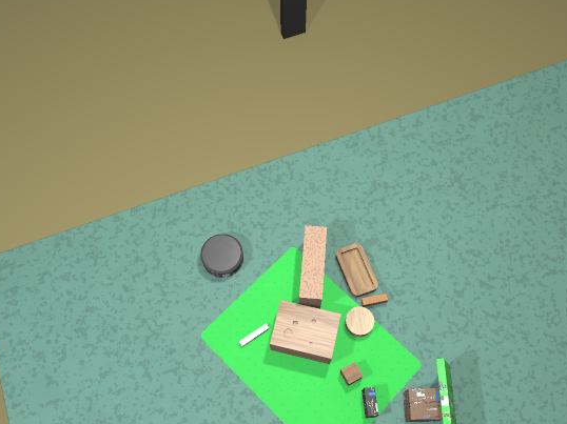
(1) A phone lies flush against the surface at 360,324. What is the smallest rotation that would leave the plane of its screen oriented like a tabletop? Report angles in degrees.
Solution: 0
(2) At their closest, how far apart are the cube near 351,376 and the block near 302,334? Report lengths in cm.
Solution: 2.4
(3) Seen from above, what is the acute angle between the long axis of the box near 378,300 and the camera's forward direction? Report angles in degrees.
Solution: 79
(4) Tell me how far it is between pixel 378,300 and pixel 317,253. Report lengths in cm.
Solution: 16.0
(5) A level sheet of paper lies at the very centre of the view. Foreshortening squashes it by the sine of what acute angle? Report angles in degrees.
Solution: 67
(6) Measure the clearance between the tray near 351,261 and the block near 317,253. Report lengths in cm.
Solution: 2.5
